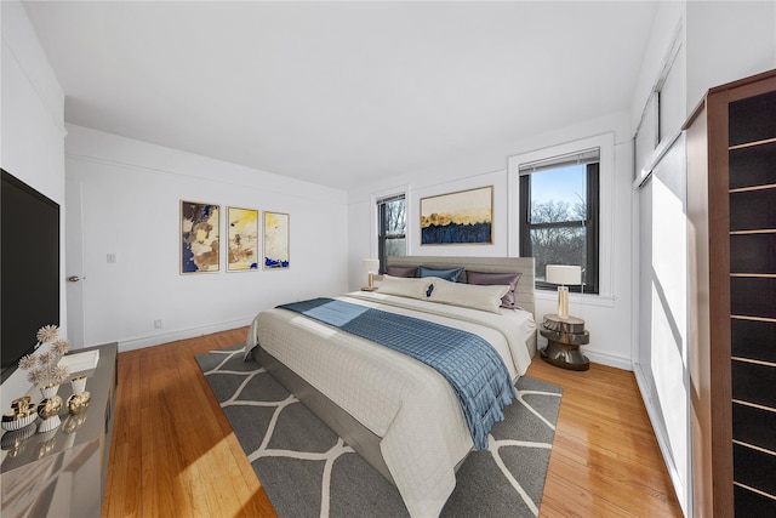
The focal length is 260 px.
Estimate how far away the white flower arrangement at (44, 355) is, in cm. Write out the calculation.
Endpoints: (44, 326), (44, 388)
Actual size: about 30.9 cm
Size in pixels = 388 - 326 = 62 px
Distance from the camera = focal length * actual size / size in pixels = 260 * 30.9 / 62 = 129.6 cm
